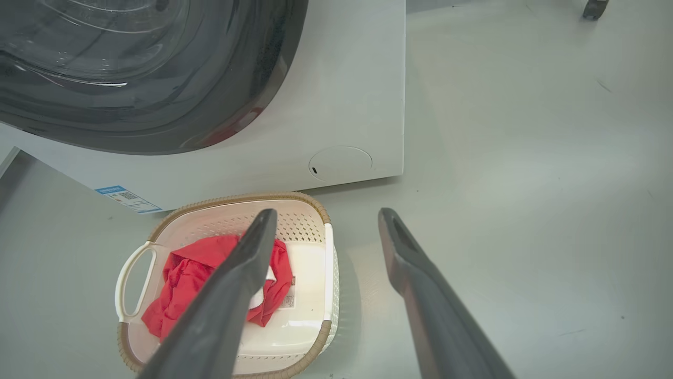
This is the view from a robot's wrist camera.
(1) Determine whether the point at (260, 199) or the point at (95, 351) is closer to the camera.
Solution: point at (260, 199)
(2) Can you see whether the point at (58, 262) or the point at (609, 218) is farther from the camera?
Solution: point at (58, 262)
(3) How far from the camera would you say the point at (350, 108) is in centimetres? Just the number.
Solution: 34.4
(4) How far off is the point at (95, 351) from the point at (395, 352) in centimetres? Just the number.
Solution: 57.4
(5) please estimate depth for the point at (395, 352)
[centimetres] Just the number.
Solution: 37.2
